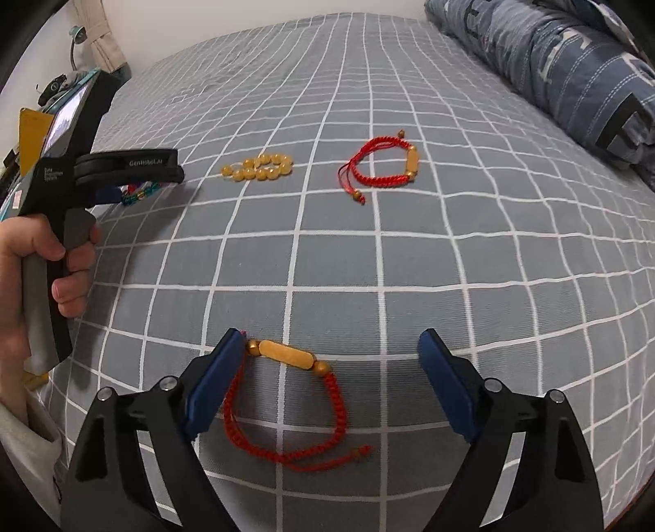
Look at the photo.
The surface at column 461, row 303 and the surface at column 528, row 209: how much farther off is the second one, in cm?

approx. 2.5 cm

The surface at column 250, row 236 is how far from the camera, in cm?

approx. 15.9 cm

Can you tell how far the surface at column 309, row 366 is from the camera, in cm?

approx. 11.3 cm

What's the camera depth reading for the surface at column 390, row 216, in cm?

approx. 15.8 cm

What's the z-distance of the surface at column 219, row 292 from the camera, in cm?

approx. 14.0 cm

